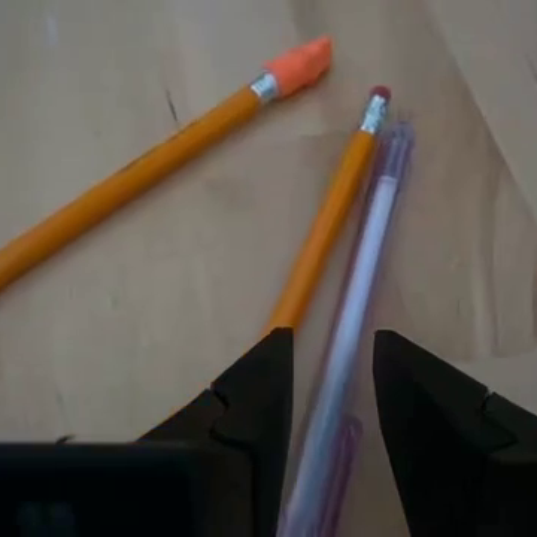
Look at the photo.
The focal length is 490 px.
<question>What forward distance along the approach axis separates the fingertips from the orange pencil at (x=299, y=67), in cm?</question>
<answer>7.0 cm.</answer>
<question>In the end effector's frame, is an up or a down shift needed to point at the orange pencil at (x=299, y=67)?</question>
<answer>Up.</answer>
